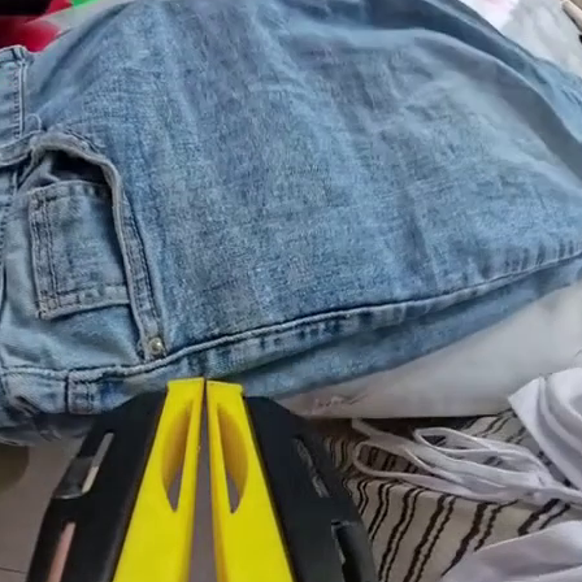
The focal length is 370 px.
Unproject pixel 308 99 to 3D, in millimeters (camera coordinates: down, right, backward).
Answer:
(-115, 14, -211)

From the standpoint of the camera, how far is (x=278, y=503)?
0.072 meters

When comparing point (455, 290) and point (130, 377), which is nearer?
point (130, 377)

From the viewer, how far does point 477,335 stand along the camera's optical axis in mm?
223

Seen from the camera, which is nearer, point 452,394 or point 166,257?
point 166,257

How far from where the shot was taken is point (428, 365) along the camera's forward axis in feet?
0.681

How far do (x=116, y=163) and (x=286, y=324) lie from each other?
110mm

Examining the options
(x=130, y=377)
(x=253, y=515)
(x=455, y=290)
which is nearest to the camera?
(x=253, y=515)

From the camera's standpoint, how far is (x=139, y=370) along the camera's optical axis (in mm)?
142

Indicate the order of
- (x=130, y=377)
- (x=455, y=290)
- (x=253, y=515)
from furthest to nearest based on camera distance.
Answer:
(x=455, y=290) → (x=130, y=377) → (x=253, y=515)

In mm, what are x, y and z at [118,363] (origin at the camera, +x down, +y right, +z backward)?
(29, -73, -141)

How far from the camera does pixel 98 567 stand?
4.8cm

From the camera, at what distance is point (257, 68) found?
0.201 meters

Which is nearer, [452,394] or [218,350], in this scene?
[218,350]

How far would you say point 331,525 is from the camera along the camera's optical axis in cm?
6.9

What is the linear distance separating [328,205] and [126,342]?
0.387 feet

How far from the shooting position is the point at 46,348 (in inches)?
5.27

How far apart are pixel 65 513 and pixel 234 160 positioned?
0.548 feet

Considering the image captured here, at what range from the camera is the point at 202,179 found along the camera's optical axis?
172 mm

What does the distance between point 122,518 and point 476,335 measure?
0.225m

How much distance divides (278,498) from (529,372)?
0.236 m

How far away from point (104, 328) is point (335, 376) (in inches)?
4.37

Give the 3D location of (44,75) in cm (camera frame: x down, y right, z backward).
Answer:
(-13.7, -13.1, -16.7)
